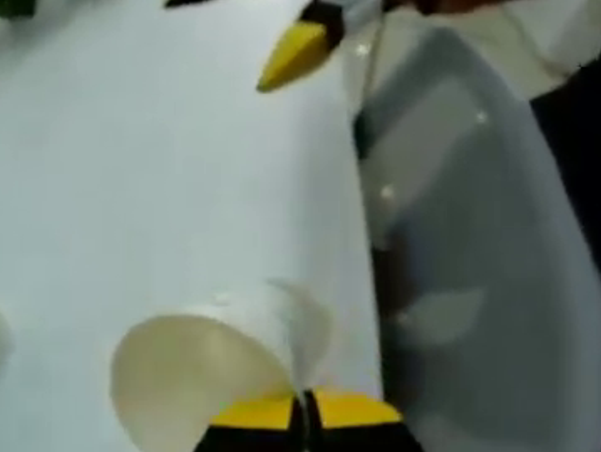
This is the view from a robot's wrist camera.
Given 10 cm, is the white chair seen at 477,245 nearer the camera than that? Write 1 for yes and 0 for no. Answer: 0
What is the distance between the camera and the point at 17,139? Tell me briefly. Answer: Looks like 37.6 cm.
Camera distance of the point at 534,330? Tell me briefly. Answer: Roughly 20.9 cm from the viewpoint.
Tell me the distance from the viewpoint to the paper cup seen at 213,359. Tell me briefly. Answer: About 9.5 cm.
